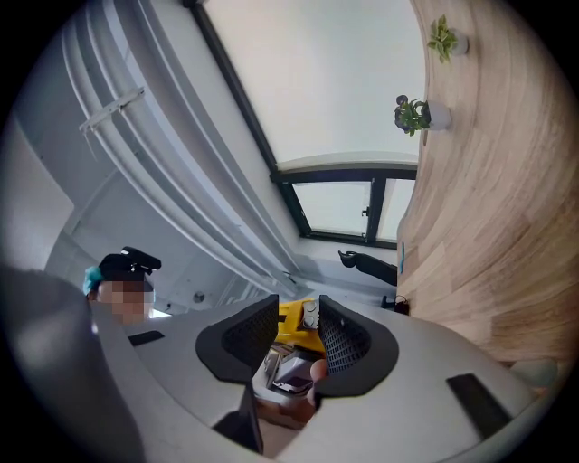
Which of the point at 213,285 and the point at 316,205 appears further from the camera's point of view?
the point at 213,285

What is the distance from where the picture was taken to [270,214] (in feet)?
4.100

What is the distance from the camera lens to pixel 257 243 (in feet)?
4.815

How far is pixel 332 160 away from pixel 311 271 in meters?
1.718

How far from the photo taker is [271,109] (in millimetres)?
774

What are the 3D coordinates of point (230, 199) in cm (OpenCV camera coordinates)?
(-58.2, -27.3, 110.4)

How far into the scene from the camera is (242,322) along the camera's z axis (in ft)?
0.202

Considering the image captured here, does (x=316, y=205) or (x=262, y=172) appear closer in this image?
(x=262, y=172)

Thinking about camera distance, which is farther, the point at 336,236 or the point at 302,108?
the point at 336,236

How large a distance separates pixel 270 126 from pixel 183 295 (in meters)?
2.644

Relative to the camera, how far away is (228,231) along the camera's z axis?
1.075 m

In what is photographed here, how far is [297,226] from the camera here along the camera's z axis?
1.751 metres

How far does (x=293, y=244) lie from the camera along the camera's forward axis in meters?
1.715

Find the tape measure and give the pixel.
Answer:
(294, 321)

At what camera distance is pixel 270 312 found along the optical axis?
8.8 cm

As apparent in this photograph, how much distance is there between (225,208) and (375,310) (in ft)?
4.002

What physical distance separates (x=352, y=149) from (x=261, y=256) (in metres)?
1.315

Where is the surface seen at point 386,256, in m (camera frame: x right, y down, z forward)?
(0.988, 0.283, 1.339)
